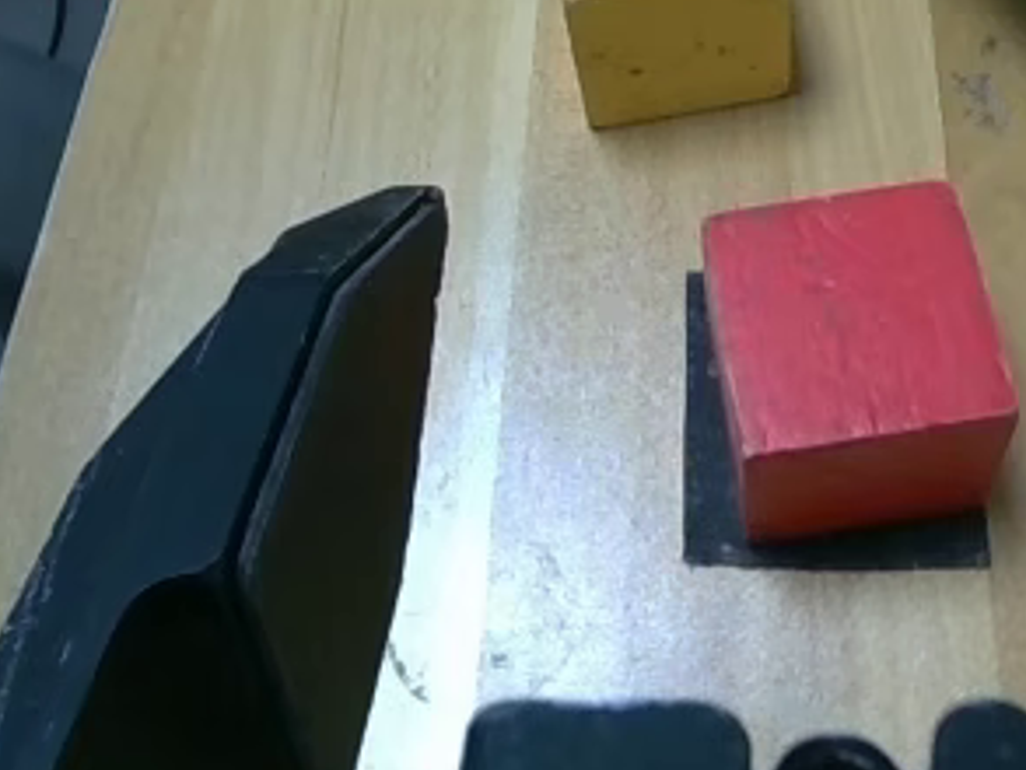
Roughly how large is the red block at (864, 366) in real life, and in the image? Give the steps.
Actual span ≈ 5.3 cm
Endpoints: (836, 192), (890, 524)
Span in pixels = √((890 − 836)² + (524 − 192)²) = 336 px
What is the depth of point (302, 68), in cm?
27.6
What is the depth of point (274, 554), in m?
0.083
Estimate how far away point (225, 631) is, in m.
0.080
